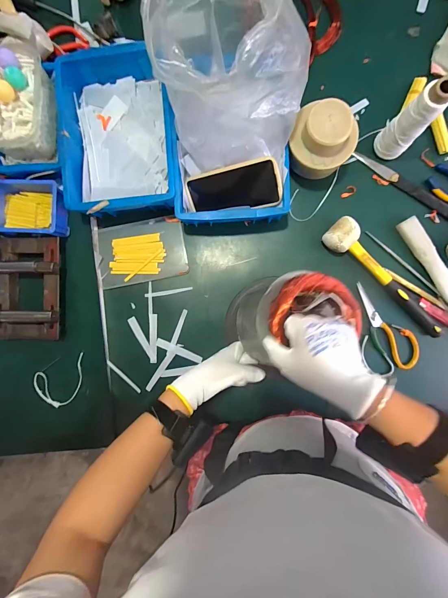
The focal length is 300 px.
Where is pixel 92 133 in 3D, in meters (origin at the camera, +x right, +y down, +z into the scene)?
(-0.251, -0.317, 0.572)

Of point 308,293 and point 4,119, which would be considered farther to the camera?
point 4,119

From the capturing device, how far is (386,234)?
59.0 cm

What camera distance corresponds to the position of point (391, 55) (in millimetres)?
577

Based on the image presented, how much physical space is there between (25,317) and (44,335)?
4.7cm

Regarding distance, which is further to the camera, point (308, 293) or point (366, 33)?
point (366, 33)

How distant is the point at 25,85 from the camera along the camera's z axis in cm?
50.9

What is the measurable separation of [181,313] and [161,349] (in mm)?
86

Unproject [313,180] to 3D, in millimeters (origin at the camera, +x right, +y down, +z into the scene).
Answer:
(176, -233, 589)

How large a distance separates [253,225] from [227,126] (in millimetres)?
180

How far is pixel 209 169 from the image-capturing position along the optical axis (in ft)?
1.729

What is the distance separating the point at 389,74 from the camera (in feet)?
1.893

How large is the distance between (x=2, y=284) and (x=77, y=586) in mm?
539

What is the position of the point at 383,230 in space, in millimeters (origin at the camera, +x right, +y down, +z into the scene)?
(315, -135, 590)

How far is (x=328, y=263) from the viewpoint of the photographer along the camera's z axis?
1.885 ft

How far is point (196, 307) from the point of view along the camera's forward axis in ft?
1.977

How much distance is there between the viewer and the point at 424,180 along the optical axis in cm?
57.1

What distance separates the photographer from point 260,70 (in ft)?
1.140

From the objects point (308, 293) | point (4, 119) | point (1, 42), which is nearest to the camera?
point (308, 293)

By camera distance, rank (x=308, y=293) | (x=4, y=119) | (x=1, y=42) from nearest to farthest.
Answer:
(x=308, y=293) → (x=4, y=119) → (x=1, y=42)

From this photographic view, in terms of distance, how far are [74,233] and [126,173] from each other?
0.161 metres

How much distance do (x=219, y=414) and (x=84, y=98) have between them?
2.179ft

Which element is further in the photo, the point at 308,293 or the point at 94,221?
the point at 94,221
